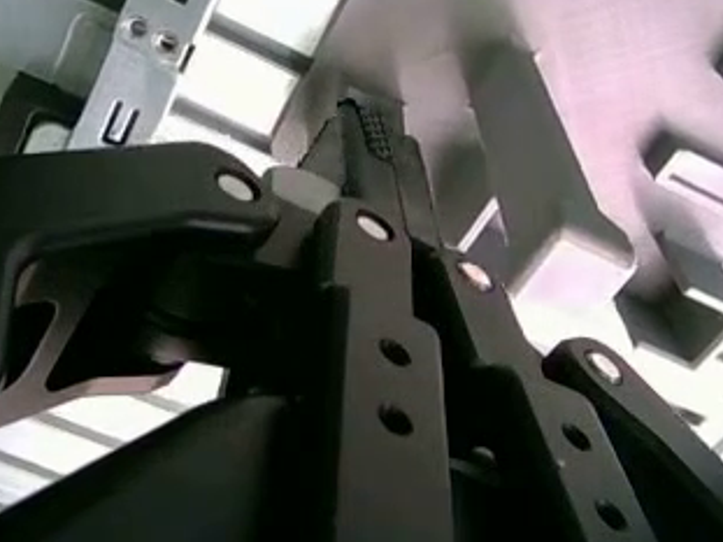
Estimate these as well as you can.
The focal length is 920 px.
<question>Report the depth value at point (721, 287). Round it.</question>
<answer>Around 40 centimetres</answer>
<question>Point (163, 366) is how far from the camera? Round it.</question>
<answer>Around 12 centimetres</answer>
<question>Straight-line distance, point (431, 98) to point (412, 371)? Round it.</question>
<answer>Around 29 centimetres</answer>
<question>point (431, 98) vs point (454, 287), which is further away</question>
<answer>Point (431, 98)</answer>
